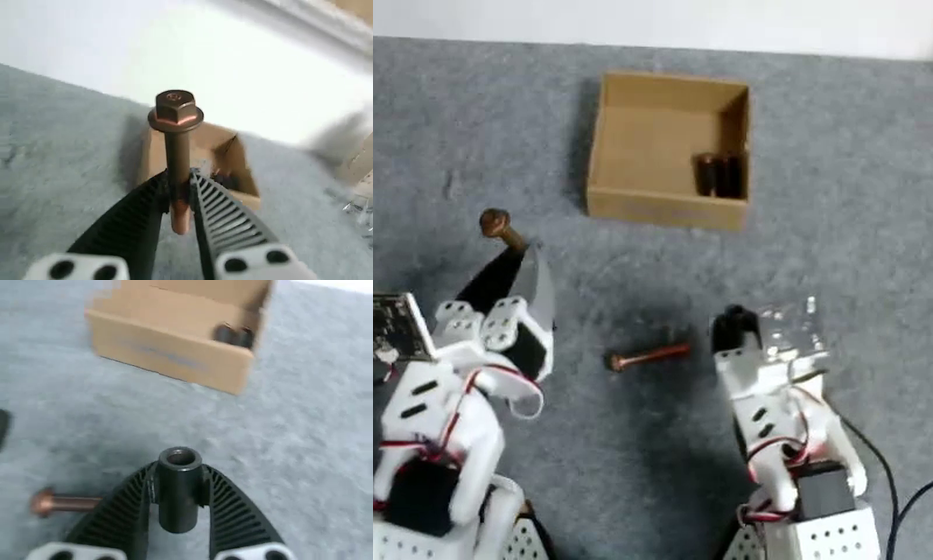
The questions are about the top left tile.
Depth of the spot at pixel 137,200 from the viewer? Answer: 10.9 cm
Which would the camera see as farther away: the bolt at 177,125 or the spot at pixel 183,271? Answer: the spot at pixel 183,271
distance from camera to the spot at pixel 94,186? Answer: 31.3 cm
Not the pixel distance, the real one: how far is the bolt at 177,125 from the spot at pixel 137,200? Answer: 3.6 cm
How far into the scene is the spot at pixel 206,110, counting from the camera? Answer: 53.0 cm
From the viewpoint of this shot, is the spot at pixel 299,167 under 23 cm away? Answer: no
